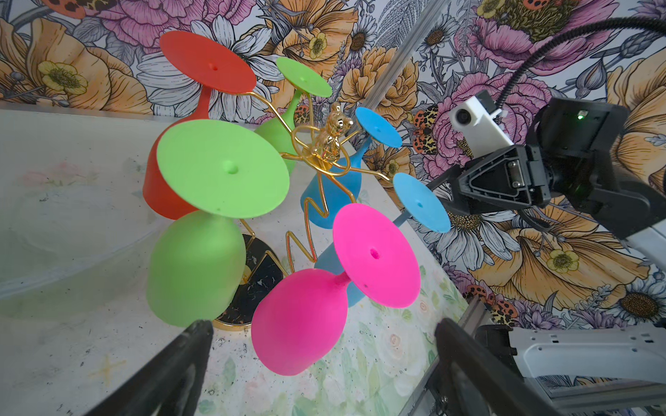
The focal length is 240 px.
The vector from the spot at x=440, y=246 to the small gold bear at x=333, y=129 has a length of 31 in.
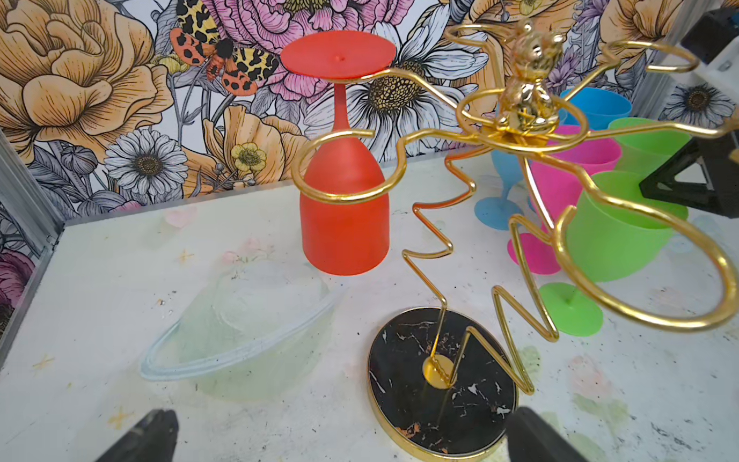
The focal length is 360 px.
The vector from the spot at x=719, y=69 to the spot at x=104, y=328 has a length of 26 in.
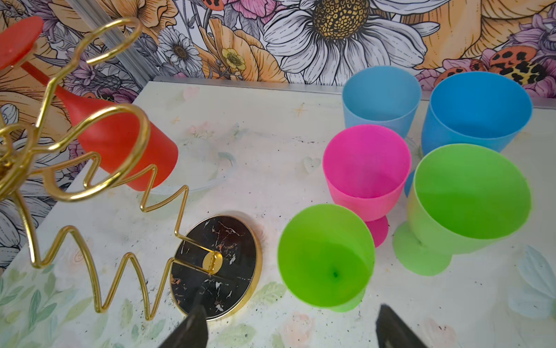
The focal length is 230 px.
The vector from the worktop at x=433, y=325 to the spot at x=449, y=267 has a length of 3 in.
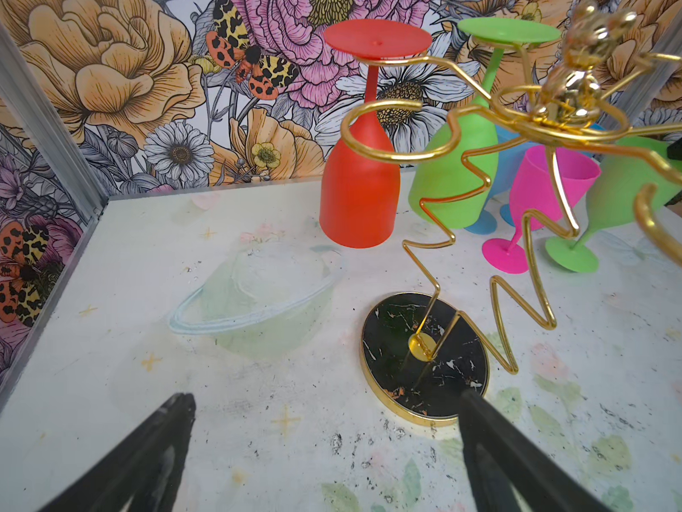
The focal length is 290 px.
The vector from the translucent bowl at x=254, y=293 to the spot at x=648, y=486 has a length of 19 in.
